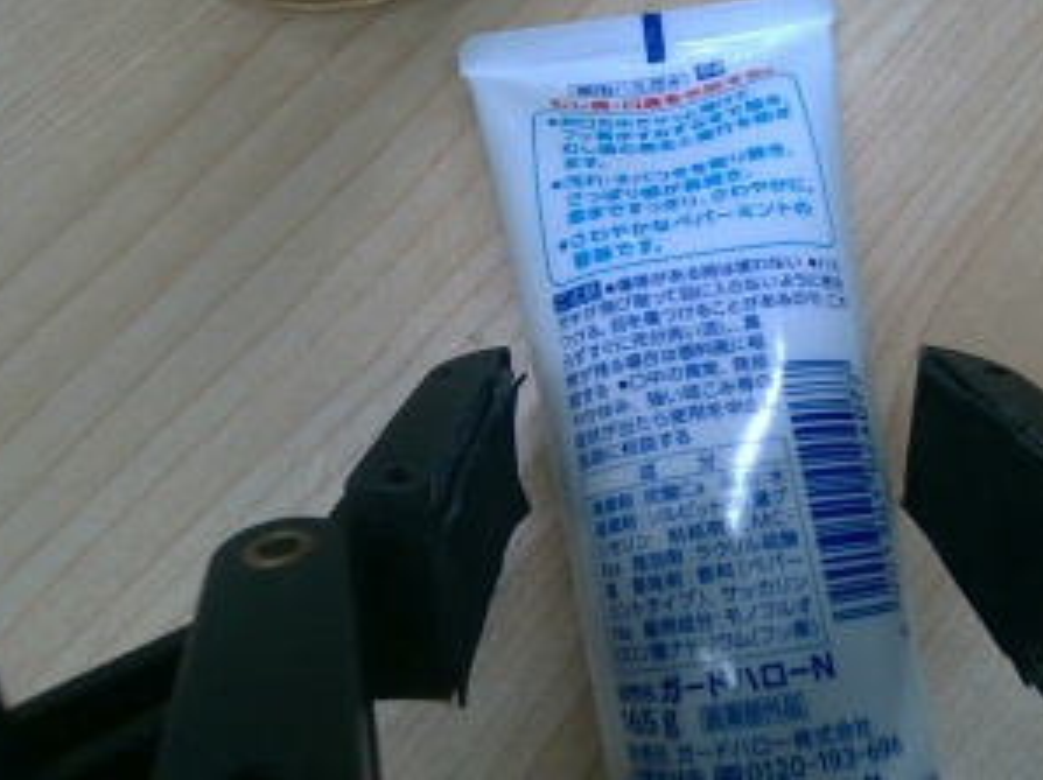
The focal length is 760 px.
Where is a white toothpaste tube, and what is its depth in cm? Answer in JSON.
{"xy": [663, 113], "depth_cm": 11.7}
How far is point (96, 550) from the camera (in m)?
0.12
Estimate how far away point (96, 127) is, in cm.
13.5
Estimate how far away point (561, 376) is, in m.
0.10
